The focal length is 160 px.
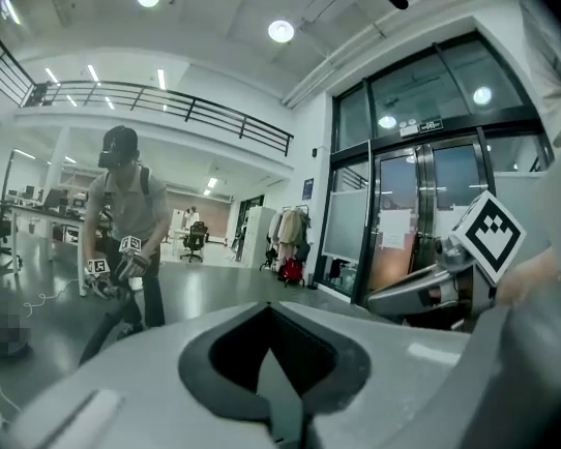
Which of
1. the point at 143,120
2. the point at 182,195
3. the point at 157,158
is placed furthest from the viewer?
the point at 182,195

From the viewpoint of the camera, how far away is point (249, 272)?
10.488 feet

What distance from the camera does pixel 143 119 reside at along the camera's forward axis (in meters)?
1.870

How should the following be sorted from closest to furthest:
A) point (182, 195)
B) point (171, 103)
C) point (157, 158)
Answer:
point (171, 103) → point (157, 158) → point (182, 195)

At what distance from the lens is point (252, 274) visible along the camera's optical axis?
3084 mm

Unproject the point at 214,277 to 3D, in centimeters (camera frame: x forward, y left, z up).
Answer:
(244.7, 111.5, -92.1)

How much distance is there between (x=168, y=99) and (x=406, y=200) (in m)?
4.654

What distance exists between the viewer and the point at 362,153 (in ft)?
7.760

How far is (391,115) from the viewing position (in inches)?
80.24

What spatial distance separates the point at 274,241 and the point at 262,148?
204.1 centimetres

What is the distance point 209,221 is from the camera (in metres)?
6.347

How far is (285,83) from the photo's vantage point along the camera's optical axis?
3447mm

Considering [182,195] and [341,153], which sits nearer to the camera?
[341,153]

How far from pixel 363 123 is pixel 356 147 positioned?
0.625 m

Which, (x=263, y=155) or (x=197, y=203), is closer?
(x=263, y=155)

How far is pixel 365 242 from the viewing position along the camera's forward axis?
2.146 m

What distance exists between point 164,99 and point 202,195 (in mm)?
4347

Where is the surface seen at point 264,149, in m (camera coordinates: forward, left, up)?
(3.227, 0.337, 1.664)

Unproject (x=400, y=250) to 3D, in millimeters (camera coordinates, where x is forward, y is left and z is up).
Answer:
(1774, -1563, -341)

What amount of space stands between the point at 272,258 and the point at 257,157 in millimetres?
2199

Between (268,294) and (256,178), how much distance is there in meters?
3.197

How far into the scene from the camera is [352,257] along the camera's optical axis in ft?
7.910

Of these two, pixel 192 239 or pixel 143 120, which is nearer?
pixel 143 120
